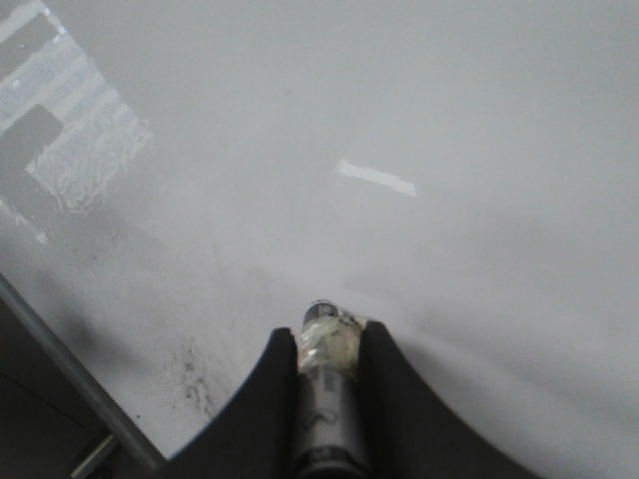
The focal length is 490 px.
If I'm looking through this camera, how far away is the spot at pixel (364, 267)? 8.4 in
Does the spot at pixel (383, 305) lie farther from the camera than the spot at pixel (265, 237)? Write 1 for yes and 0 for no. 0
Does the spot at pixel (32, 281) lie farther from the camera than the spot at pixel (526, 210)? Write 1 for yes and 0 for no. 1
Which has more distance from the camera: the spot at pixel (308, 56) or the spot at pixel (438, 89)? the spot at pixel (308, 56)
